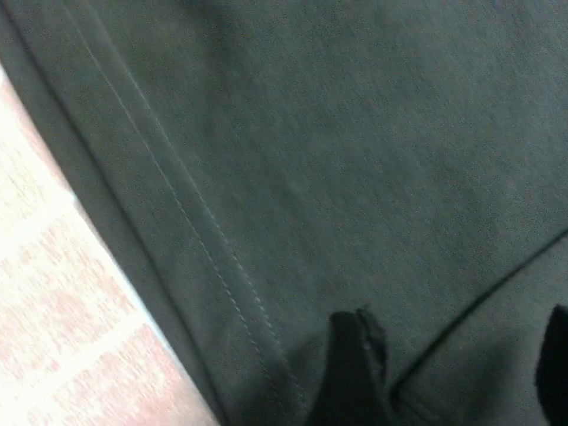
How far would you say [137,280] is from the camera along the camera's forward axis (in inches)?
5.97

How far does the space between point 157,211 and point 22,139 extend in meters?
0.044

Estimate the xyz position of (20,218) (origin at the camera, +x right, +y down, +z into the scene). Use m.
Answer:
(-0.076, 0.002, 0.151)

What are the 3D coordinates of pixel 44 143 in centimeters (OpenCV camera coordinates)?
(-6.9, -2.0, 15.1)

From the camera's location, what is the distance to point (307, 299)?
0.499ft

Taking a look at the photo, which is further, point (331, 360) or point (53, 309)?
point (53, 309)

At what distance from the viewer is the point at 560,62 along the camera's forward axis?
0.153 m

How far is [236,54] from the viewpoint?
0.151m

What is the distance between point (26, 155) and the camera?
151mm

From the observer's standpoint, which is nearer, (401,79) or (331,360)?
(331,360)

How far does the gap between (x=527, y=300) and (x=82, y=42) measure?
5.69 inches

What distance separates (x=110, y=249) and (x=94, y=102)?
42 millimetres

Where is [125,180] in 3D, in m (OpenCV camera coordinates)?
(-0.045, -0.009, 0.151)

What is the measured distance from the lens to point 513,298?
15.3 cm

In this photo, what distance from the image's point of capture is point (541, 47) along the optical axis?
0.153 meters

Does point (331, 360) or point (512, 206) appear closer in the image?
point (331, 360)

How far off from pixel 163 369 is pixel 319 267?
54mm

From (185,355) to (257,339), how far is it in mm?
21

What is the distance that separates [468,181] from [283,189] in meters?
0.052

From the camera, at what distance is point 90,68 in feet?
0.490

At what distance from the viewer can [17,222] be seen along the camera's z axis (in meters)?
0.151
